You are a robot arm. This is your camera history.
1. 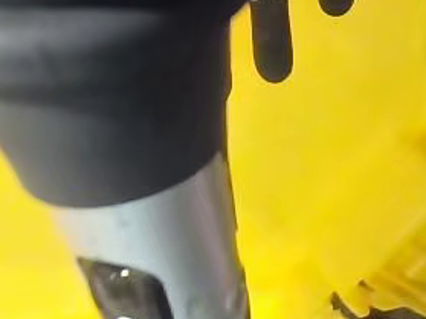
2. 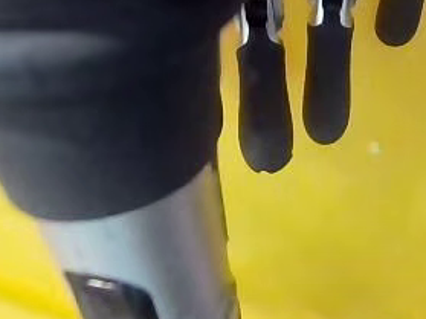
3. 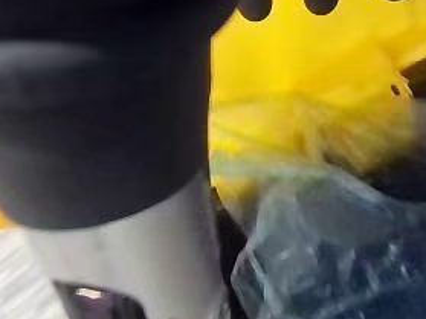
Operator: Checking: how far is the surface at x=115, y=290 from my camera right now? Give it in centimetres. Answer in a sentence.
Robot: Measured from the camera, the surface at x=115, y=290 is 10.5 centimeters away.
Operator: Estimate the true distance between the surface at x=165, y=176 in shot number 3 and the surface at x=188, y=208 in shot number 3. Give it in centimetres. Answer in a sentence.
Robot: Going straight from the surface at x=165, y=176 in shot number 3 to the surface at x=188, y=208 in shot number 3 covers 1.4 centimeters.
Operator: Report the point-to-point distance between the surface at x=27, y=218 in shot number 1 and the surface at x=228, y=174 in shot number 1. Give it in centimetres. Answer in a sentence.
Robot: Measured in 3D, the distance from the surface at x=27, y=218 in shot number 1 to the surface at x=228, y=174 in shot number 1 is 15.0 centimeters.
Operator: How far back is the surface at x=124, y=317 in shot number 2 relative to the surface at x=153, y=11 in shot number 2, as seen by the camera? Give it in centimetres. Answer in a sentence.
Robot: The depth of the surface at x=124, y=317 in shot number 2 exceeds that of the surface at x=153, y=11 in shot number 2 by 2.6 centimeters.
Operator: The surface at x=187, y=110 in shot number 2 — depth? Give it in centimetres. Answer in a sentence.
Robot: Along the camera's viewing axis, the surface at x=187, y=110 in shot number 2 is 6.4 centimeters out.
